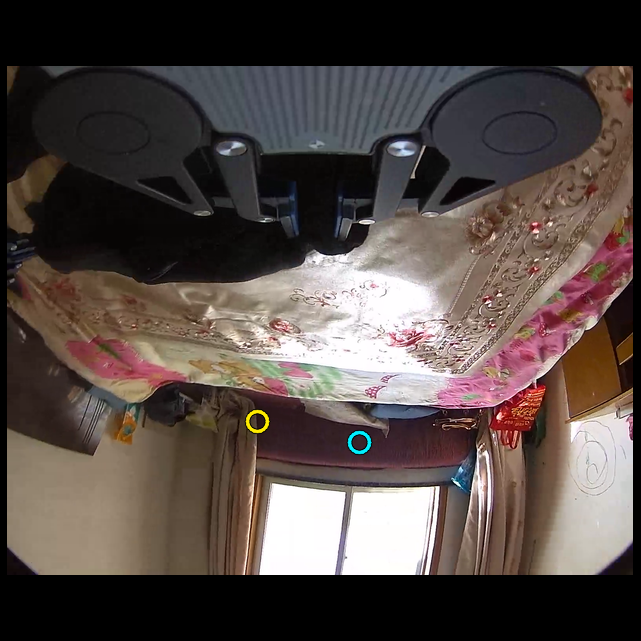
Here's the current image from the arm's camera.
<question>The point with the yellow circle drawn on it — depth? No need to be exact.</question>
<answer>~202 centimeters</answer>
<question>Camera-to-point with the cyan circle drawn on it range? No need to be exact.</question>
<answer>~186 centimeters</answer>
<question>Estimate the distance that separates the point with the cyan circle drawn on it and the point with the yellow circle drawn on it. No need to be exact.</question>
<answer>~76 centimeters</answer>
